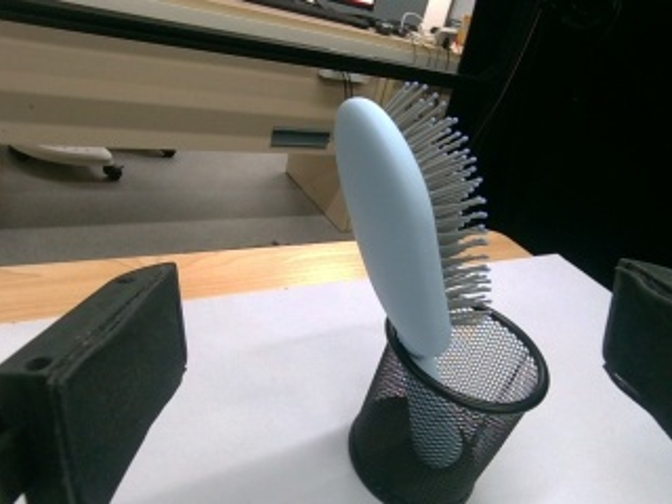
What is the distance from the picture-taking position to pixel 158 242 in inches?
58.19

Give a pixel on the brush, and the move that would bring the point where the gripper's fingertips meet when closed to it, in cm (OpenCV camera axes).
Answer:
[395, 225], offset (0.8, -1.6, 4.4)

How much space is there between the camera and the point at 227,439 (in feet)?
0.89

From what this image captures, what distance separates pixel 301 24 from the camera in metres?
1.29

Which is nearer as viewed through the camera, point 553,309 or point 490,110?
point 553,309

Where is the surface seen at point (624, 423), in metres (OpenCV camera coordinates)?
(0.231, 0.137, 0.356)

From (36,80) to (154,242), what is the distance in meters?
0.55

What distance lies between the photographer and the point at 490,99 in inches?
52.83

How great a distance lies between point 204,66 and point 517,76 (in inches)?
34.89

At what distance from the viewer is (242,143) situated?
1452mm

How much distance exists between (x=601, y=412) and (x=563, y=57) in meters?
1.24

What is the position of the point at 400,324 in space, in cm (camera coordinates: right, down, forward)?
(2.8, 3.1, 19.5)

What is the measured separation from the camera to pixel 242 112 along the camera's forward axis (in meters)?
1.38

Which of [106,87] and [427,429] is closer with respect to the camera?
[427,429]

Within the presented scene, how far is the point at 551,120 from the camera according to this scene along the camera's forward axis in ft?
4.51

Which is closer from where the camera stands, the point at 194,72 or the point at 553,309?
the point at 553,309

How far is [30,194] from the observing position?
1.55 metres

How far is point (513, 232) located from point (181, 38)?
3.857 feet
